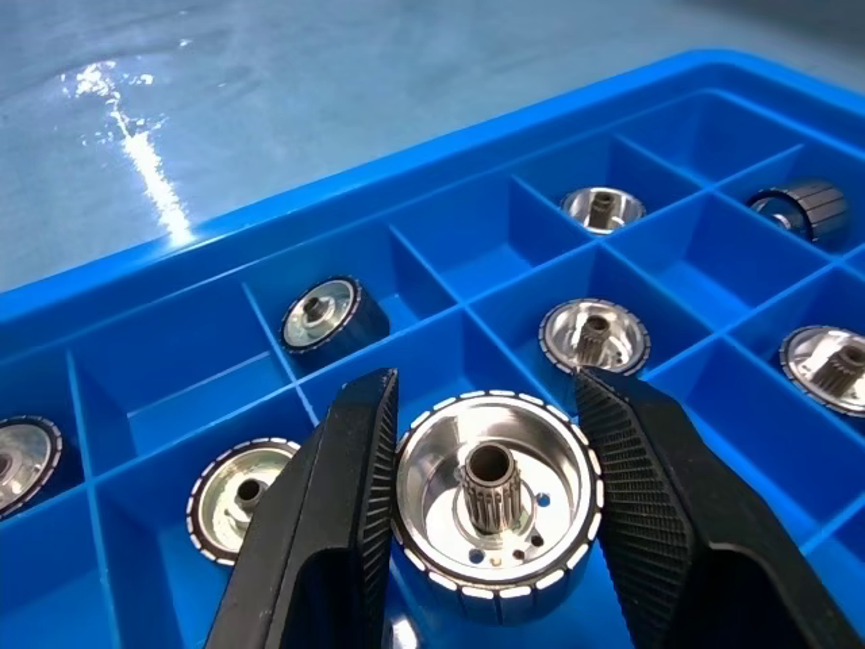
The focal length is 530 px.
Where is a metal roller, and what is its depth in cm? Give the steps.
Location: (493, 502)
Endpoints: (491, 623), (504, 391)
Apparent size = √((504 − 491)² + (623 − 391)²) = 232 px
Real size ≈ 3.6 cm
Distance from the camera = focal length × real size ÷ apparent size = 530 × 3.6 ÷ 232 = 8.2 cm
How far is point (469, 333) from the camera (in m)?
0.16
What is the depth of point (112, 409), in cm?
16.2
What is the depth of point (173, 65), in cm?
38.7
